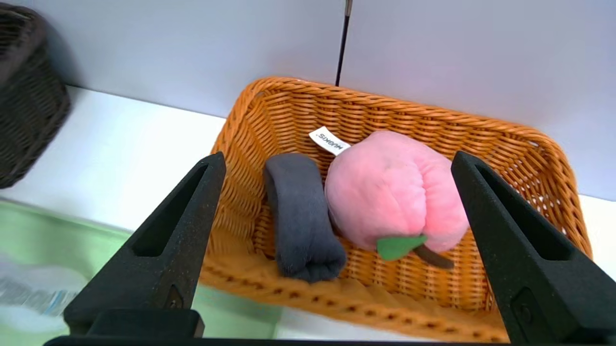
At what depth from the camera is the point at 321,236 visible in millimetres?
233

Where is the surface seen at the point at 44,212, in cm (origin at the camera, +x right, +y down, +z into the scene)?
(-26.1, 3.4, 30.4)

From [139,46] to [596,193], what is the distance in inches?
20.62

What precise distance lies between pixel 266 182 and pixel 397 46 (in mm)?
162

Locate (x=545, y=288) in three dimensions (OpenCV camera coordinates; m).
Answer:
(0.055, 0.026, 0.073)

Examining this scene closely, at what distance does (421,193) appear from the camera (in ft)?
0.772

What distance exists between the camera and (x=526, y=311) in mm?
80

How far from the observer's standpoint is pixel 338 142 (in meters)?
0.307

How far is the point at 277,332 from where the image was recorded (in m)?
0.268

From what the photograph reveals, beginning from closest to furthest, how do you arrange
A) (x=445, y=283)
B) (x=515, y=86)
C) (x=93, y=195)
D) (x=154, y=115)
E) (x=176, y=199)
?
(x=176, y=199), (x=515, y=86), (x=445, y=283), (x=93, y=195), (x=154, y=115)

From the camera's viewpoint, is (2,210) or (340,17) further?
(2,210)

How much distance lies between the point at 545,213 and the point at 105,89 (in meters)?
0.499

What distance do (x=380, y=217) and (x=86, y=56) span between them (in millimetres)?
367

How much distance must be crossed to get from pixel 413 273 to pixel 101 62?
0.405m

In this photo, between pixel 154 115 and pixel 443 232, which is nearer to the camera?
pixel 443 232

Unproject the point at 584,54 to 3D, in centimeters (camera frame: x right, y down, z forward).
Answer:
(19.9, -8.9, 22.5)

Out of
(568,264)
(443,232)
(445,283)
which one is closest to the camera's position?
(568,264)

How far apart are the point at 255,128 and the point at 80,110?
25.1 centimetres

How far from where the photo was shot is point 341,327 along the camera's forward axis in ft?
0.898

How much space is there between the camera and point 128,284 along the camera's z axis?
70 mm

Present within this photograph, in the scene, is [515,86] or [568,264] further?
[515,86]

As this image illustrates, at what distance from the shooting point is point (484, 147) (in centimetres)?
30.0

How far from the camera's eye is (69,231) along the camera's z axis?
0.301 m
